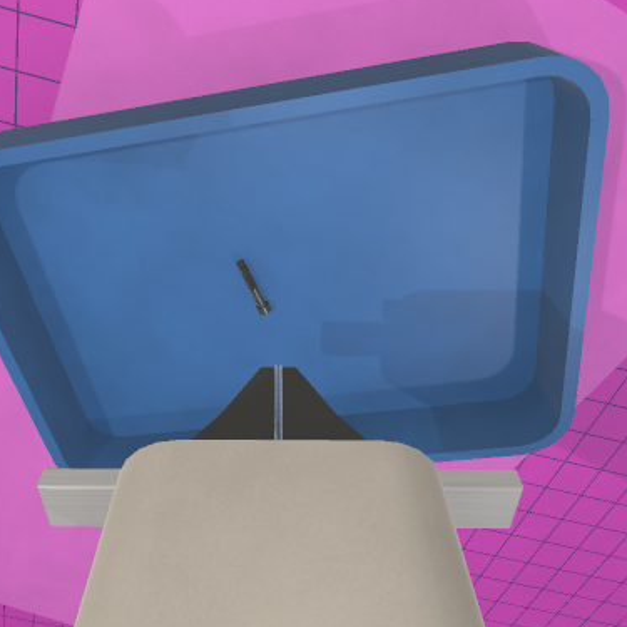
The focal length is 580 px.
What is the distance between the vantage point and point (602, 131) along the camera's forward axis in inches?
7.65

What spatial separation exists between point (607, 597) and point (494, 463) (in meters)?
0.15

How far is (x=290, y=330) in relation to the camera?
272 mm

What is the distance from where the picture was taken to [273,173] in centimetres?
23.1

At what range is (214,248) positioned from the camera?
24.8cm

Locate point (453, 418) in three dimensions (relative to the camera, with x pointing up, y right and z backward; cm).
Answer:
(-5.1, 6.8, -28.9)

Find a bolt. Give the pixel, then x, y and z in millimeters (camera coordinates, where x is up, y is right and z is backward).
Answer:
(253, 288), at (11, -27, -254)

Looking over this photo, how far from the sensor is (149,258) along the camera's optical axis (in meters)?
0.25

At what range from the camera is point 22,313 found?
250mm

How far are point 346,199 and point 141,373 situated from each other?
134mm

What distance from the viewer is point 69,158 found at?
225 millimetres

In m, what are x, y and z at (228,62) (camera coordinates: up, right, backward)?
(0.093, -0.032, -0.211)

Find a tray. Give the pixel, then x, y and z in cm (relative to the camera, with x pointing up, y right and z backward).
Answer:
(333, 229), at (3.5, 0.8, -24.5)

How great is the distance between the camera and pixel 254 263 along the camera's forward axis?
0.829 feet
